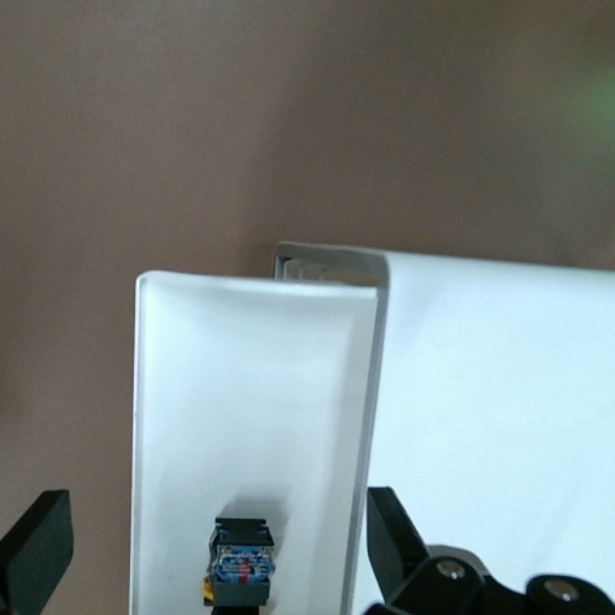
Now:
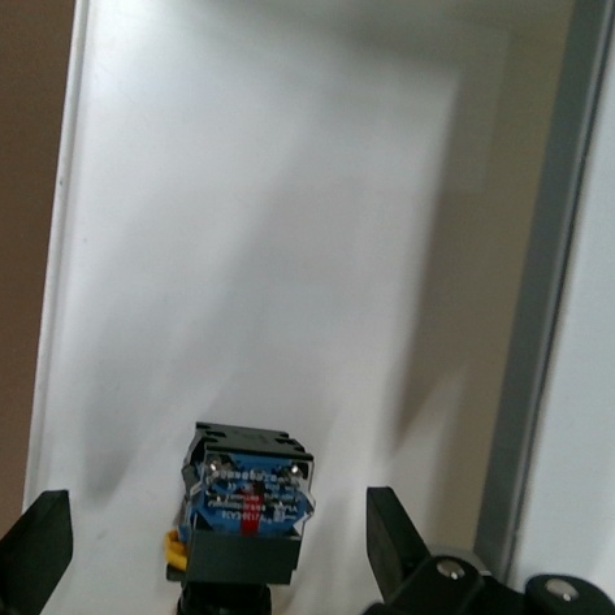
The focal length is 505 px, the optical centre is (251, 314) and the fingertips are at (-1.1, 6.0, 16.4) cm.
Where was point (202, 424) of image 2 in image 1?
[218, 519]
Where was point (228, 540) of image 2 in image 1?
[232, 586]
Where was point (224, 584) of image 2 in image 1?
[233, 606]
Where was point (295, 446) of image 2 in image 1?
[267, 534]
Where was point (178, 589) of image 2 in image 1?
[210, 609]
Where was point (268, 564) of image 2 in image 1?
[255, 596]
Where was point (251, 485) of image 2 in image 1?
[242, 560]
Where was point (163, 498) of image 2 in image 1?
[200, 558]
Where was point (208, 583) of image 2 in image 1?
[225, 606]
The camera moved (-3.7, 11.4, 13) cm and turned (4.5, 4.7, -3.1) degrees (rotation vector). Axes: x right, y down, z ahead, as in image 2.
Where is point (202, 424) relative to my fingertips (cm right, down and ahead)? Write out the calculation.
In image 1: (218, 519)
Lens distortion: small
Corrected for the turn = (218, 519) rotated by (-4.5, -4.7, 3.1) degrees = (161, 566)
Parallax in y = 566 - 424 = 142 px
Pixels from centre = 566 - 314 = 252 px
Depth = (focal length · move down - pixels from centre · move ahead) / parallax = (505 · 11.4 - 252 · 13) / 142 = (5757 - 3276) / 142 = 2481 / 142 = 17.5 cm
Right of the camera = (x - centre x) · depth / focal length = (202 - 251) · 17.5 / 505 = -1.7 cm
Down from the camera = (y - centre y) · depth / focal length = (424 - 314) · 17.5 / 505 = 3.8 cm
From the fingertips = (right, down, depth) - fingertips = (-1.7, 3.8, 17.5) - (-1.1, 6.0, 16.4) = (-0.6, -2.2, 1.1) cm
Is that point where the fingertips would close? no
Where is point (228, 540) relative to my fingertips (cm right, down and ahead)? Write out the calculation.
In image 1: (232, 586)
Lens distortion: small
Corrected for the turn = (232, 586) rotated by (-4.5, -4.7, 3.1) degrees = (172, 639)
Parallax in y = 639 - 540 = 99 px
Pixels from centre = 639 - 314 = 325 px
Depth = (focal length · move down - pixels from centre · move ahead) / parallax = (505 · 11.4 - 325 · 13) / 99 = (5757 - 4225) / 99 = 1532 / 99 = 15.5 cm
Right of the camera = (x - centre x) · depth / focal length = (228 - 251) · 15.5 / 505 = -0.7 cm
Down from the camera = (y - centre y) · depth / focal length = (540 - 314) · 15.5 / 505 = 6.9 cm
From the fingertips = (right, down, depth) - fingertips = (-0.7, 6.9, 15.5) - (-1.1, 6.0, 16.4) = (0.4, 0.9, -0.9) cm
Is that point where the fingertips would close? yes
